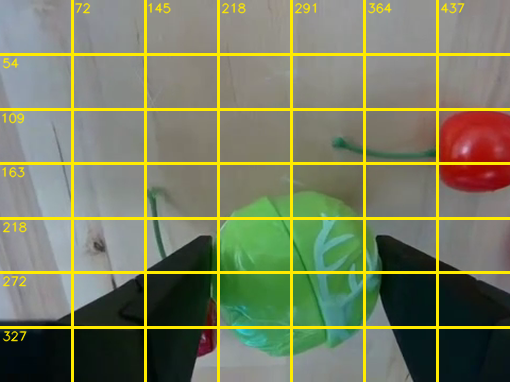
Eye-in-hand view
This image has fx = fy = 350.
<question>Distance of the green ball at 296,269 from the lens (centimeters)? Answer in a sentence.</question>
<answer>In this image, the depth of the green ball at 296,269 is roughly 8.8 centimeters.</answer>
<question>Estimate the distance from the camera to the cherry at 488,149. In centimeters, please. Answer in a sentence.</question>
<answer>The z-distance from the camera to the cherry at 488,149 is 9.0 centimeters.</answer>
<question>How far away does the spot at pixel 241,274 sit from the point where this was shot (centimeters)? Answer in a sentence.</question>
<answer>In this image, the depth of the spot at pixel 241,274 is roughly 9.1 centimeters.</answer>
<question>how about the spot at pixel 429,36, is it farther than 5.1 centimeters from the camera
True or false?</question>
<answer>True.</answer>
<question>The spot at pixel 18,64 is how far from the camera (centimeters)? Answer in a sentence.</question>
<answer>From the lens, the spot at pixel 18,64 is about 10.0 centimeters away.</answer>
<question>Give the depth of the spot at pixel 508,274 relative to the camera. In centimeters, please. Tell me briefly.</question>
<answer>The spot at pixel 508,274 sits 12.8 centimeters from the camera.</answer>
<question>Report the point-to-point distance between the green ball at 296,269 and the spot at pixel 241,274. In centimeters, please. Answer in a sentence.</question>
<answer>A string stretched from the green ball at 296,269 to the spot at pixel 241,274 would measure 1.5 centimeters.</answer>
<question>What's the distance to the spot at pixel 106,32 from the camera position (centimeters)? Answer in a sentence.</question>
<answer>In camera coordinates, the spot at pixel 106,32 has a depth of 9.7 centimeters.</answer>
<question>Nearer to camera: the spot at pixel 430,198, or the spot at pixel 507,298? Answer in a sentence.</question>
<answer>Of the two, the spot at pixel 430,198 and the spot at pixel 507,298, the one nearest the camera is the spot at pixel 507,298.</answer>
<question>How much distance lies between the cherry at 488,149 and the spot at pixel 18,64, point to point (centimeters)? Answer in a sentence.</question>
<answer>The distance separating the cherry at 488,149 and the spot at pixel 18,64 is roughly 13.3 centimeters.</answer>
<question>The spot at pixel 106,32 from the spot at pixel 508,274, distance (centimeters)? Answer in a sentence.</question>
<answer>Taking depth into account, the spot at pixel 106,32 and the spot at pixel 508,274 are 16.2 centimeters apart.</answer>
